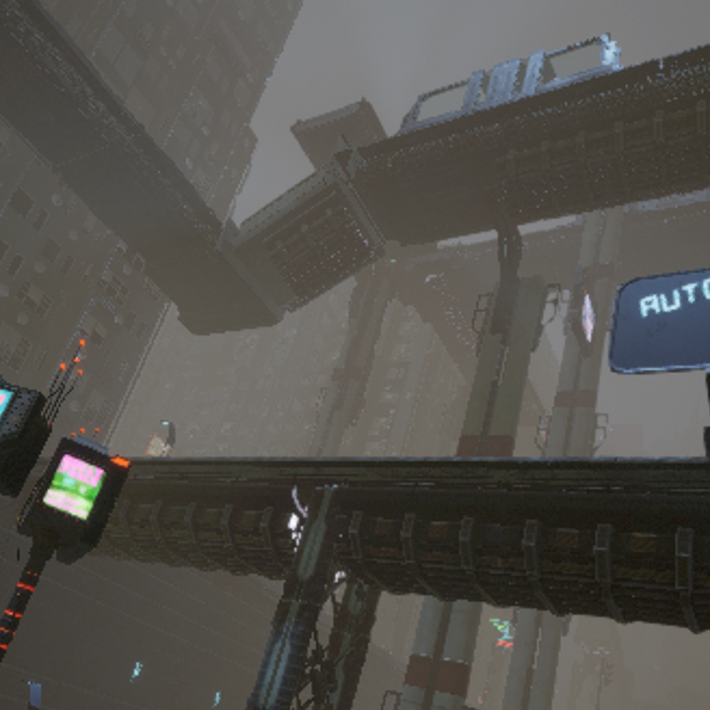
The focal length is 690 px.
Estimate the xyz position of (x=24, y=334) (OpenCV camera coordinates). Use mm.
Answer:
(-17483, -877, 36403)

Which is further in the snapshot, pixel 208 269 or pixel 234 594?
pixel 208 269

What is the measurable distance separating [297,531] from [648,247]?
38.4 meters

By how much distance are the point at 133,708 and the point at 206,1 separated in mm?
46104

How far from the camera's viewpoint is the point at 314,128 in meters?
46.5

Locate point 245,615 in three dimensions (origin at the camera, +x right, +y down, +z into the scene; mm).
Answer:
(-5400, 12865, 32093)

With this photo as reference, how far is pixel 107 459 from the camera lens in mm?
10927

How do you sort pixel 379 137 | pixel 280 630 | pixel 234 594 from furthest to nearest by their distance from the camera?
pixel 379 137, pixel 234 594, pixel 280 630

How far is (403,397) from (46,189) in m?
42.4

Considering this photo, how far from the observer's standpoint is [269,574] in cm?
1868

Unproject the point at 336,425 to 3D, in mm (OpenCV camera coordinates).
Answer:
(-1334, 5007, 46528)

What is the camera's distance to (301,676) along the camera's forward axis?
15.8 m

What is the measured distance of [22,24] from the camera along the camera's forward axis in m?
26.9

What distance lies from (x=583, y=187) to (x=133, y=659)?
25.7 meters

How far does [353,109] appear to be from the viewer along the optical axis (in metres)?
45.2

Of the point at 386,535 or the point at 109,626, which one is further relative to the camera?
the point at 109,626

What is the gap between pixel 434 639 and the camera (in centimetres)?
2332

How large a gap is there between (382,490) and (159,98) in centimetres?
3893

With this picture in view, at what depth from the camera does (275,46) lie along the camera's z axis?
191 ft

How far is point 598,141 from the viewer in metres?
27.3

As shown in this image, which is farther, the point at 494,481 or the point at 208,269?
the point at 208,269

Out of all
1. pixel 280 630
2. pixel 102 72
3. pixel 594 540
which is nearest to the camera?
pixel 594 540

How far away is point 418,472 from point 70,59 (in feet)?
73.3
